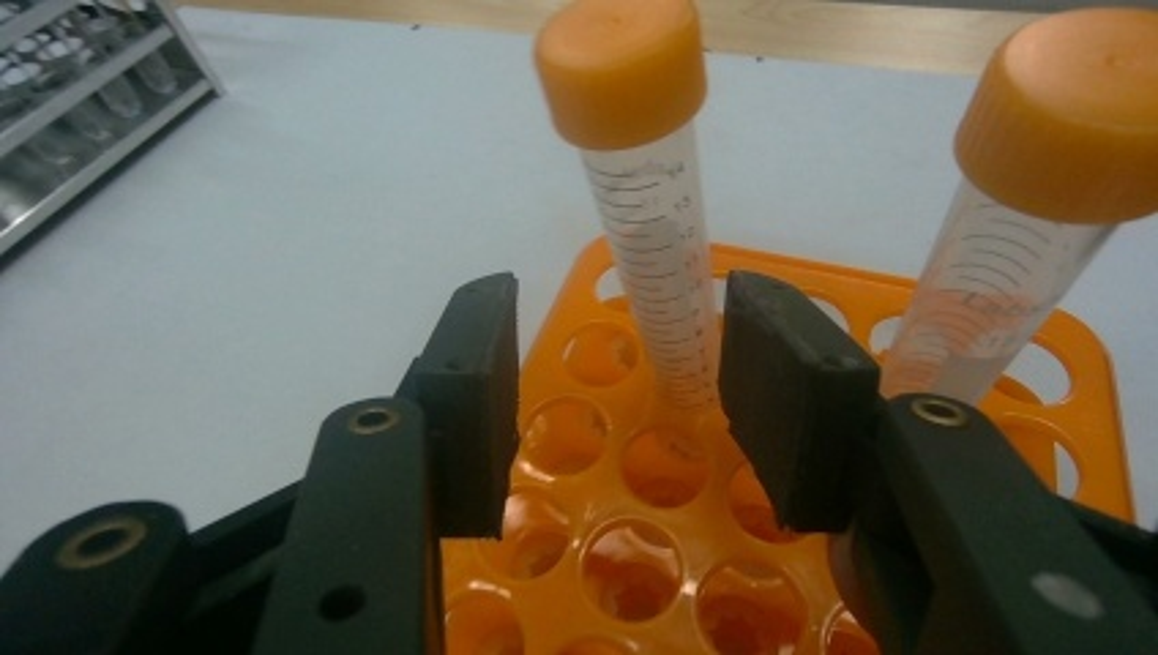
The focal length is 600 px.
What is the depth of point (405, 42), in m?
0.342
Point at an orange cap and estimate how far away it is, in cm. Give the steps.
Location: (615, 47)
Edges: (542, 75), (703, 75)
Span in the image = 703 - 542 = 161 px
Real span ≈ 2.0 cm
Depth = focal length * real span / span in the image = 600 * 2.0 / 161 = 7.5 cm
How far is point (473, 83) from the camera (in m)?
0.308
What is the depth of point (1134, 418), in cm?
16.7
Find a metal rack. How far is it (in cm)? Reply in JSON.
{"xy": [42, 184], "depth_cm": 26.8}
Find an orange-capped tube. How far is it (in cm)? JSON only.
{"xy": [1058, 124], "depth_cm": 5.5}
